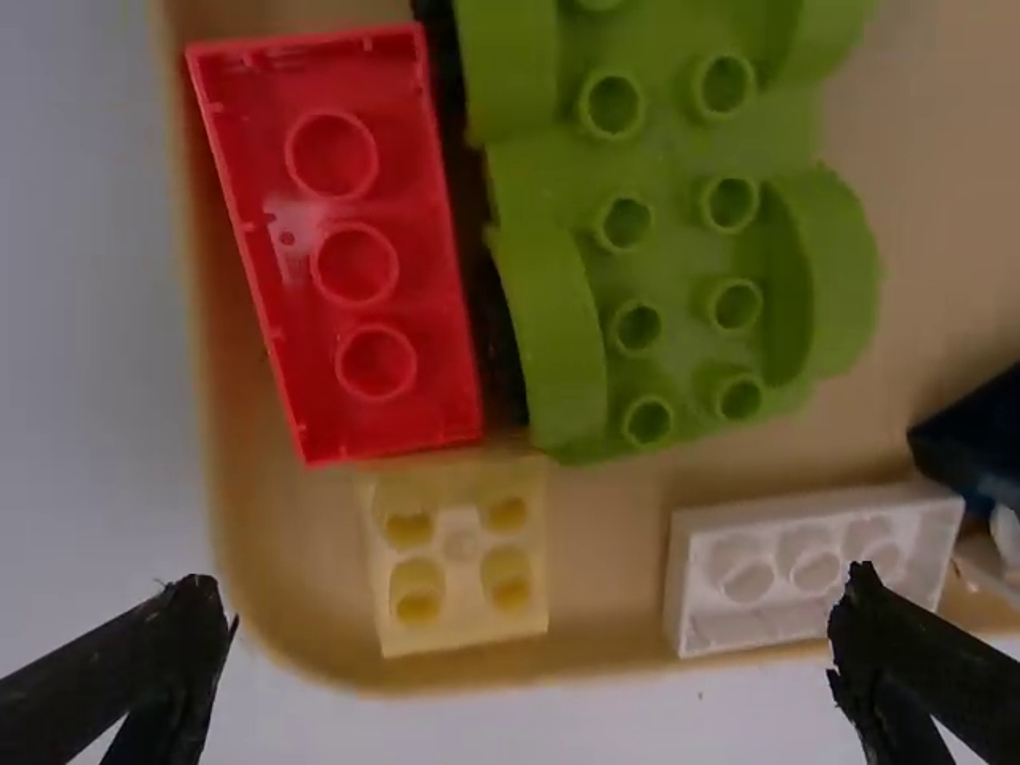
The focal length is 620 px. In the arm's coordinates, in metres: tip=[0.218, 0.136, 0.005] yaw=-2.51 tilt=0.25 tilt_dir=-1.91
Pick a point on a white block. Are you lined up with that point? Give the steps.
White block: at (797, 561)
Going straight down, the gripper lands at: (504, 548)
Gap right in the picture ≈ 0.066 m
Gap up in the picture ≈ -0.018 m
Picture right, in the arm's axes = (cos(yaw), sin(yaw)) = (cos(-2.51), sin(-2.51)) = (-0.807, -0.590)
Picture up, in the arm's axes = (-sin(yaw), cos(yaw)) = (0.590, -0.807)
Move = gap right * picture right + gap up * picture up = 0.066 * (-0.807, -0.590) + (-0.018) * (0.590, -0.807) = (-0.064, -0.024) m
Goal = tip + move = (0.218, 0.136) + (-0.064, -0.024) = (0.154, 0.112) m
Length of the move = sqrt((-0.064)^2 + (-0.024)^2) = 0.068 m
Lined up (within 0.02 m)? 0.068 >= 0.02, so no
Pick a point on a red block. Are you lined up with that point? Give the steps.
Red block: at (343, 239)
Going straight down, the gripper lands at: (504, 548)
Gap right in the picture ≈ -0.024 m
Gap up in the picture ≈ 0.055 m
Picture right, in the arm's axes = (cos(yaw), sin(yaw)) = (cos(-2.51), sin(-2.51)) = (-0.807, -0.590)
Picture up, in the arm's axes = (-sin(yaw), cos(yaw)) = (0.590, -0.807)
Move = gap right * picture right + gap up * picture up = -0.024 * (-0.807, -0.590) + 0.055 * (0.590, -0.807) = (0.052, -0.030) m
Goal = tip + move = (0.218, 0.136) + (0.052, -0.030) = (0.270, 0.106) m
Length of the move = sqrt(0.052^2 + (-0.030)^2) = 0.060 m
Lined up (within 0.02 m)? 0.060 >= 0.02, so no
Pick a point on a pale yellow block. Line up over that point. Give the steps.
Pale yellow block: at (459, 555)
Going straight down, the gripper lands at: (504, 548)
Gap right in the picture ≈ -0.009 m
Gap up in the picture ≈ -0.001 m
Picture right, in the arm's axes = (cos(yaw), sin(yaw)) = (cos(-2.51), sin(-2.51)) = (-0.807, -0.590)
Picture up, in the arm's axes = (-sin(yaw), cos(yaw)) = (0.590, -0.807)
Move = gap right * picture right + gap up * picture up = -0.009 * (-0.807, -0.590) + (-0.001) * (0.590, -0.807) = (0.007, 0.006) m
Goal = tip + move = (0.218, 0.136) + (0.007, 0.006) = (0.225, 0.142) m
Length of the move = sqrt(0.007^2 + 0.006^2) = 0.009 m
Lined up before the move (within 0.02 m)? 0.009 < 0.02, so yes
